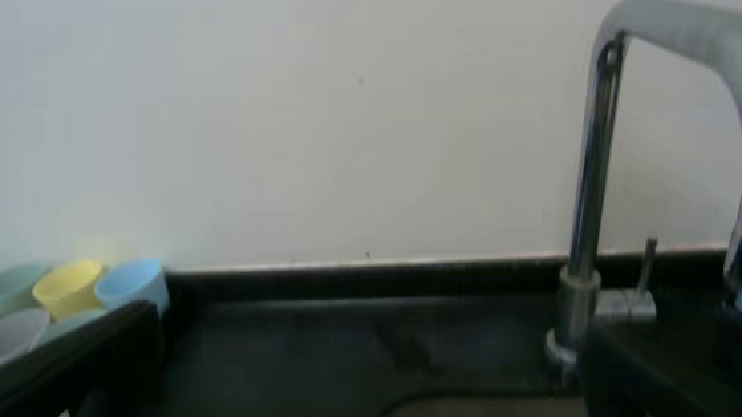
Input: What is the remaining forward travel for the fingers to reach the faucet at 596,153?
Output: 26.6 cm.
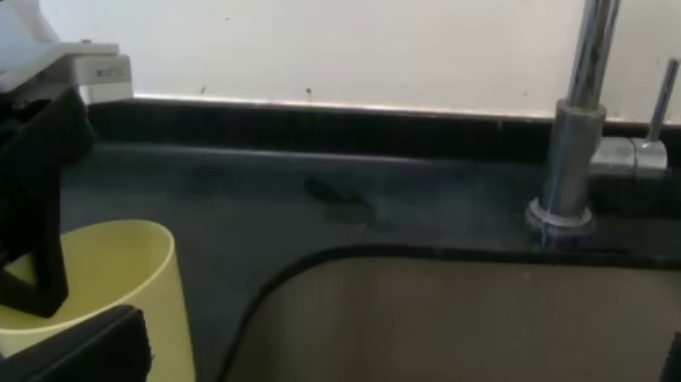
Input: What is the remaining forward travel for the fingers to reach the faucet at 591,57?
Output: 30.2 cm.
